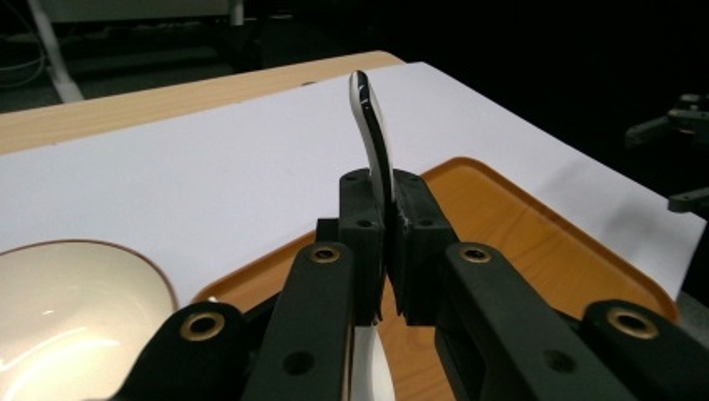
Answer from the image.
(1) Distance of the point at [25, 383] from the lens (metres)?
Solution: Around 0.203 metres.
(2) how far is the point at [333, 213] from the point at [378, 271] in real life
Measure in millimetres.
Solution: ~269 millimetres
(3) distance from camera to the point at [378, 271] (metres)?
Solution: About 0.086 metres from the camera.
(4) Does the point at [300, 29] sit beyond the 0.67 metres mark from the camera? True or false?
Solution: true
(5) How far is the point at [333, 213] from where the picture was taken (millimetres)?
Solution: Looks like 355 millimetres.
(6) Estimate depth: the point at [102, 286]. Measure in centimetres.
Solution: Its depth is about 22.3 centimetres.
